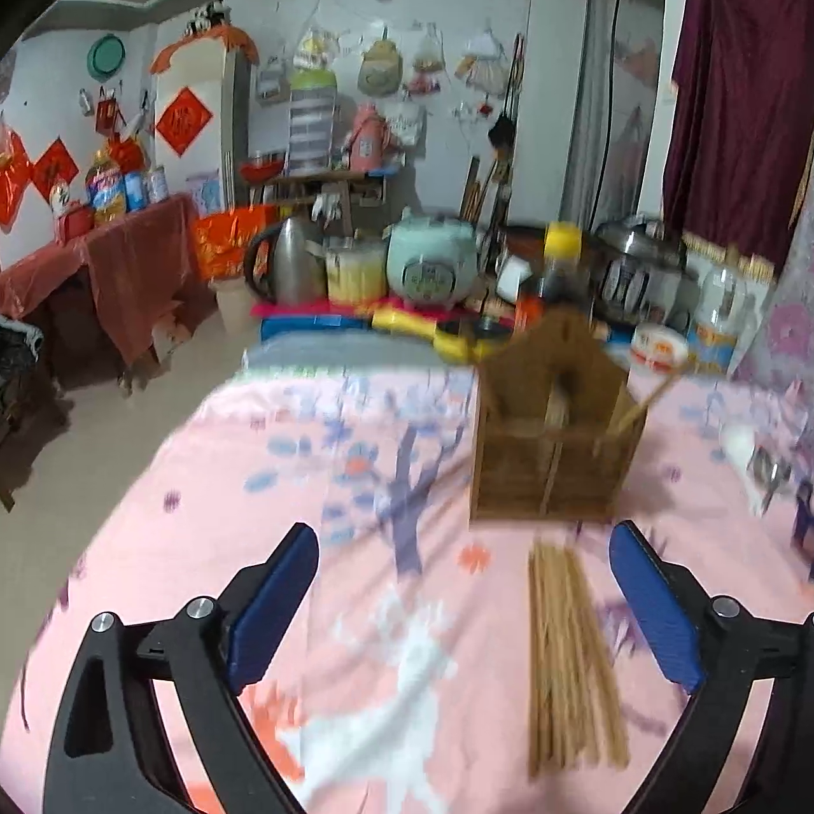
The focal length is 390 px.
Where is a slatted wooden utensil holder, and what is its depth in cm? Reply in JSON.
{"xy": [553, 456], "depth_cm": 33.2}
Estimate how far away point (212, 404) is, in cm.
50.4
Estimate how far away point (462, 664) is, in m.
0.249
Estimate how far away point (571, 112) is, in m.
1.590
